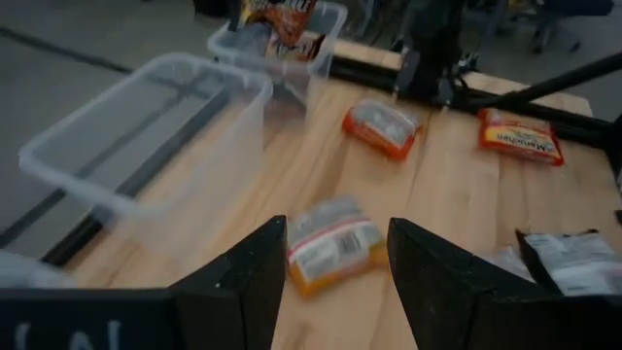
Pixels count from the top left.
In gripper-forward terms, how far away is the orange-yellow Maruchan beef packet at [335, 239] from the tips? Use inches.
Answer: ~9.5 inches.
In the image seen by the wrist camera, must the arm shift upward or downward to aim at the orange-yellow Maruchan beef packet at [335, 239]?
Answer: Down.
